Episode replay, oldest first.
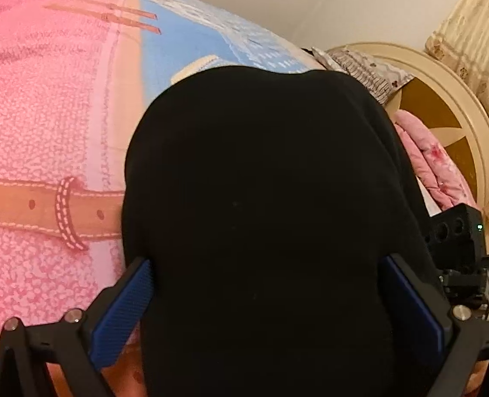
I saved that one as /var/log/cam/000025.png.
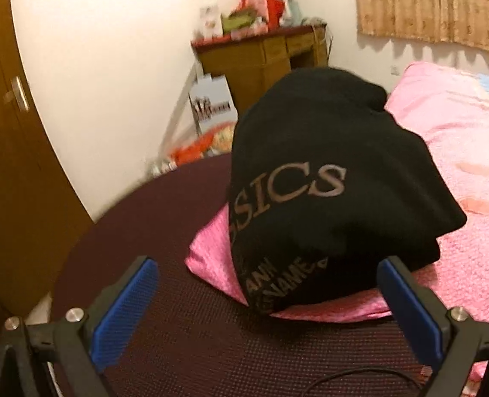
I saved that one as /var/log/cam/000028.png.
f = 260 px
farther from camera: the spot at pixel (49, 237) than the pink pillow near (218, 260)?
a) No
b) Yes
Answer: b) Yes
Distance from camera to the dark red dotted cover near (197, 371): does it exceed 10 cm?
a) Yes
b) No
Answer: a) Yes
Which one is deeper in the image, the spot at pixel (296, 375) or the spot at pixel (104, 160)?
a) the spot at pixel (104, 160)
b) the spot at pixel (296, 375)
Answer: a) the spot at pixel (104, 160)
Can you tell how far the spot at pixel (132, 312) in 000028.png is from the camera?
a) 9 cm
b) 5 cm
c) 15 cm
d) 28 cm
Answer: a) 9 cm
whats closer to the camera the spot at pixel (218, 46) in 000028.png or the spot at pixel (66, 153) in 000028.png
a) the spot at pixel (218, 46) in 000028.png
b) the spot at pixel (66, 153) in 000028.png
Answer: b) the spot at pixel (66, 153) in 000028.png
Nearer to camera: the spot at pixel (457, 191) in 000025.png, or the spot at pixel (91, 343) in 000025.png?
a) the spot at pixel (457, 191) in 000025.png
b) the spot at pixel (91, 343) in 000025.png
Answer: b) the spot at pixel (91, 343) in 000025.png
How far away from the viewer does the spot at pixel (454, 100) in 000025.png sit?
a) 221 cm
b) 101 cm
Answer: b) 101 cm
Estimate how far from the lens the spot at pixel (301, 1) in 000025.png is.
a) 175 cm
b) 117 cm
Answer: a) 175 cm
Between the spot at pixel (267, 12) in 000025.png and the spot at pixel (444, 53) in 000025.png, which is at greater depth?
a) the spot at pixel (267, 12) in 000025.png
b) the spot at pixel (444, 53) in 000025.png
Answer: a) the spot at pixel (267, 12) in 000025.png
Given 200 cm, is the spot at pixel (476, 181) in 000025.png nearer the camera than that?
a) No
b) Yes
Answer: b) Yes
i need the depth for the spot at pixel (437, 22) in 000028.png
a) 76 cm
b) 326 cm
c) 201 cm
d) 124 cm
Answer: d) 124 cm
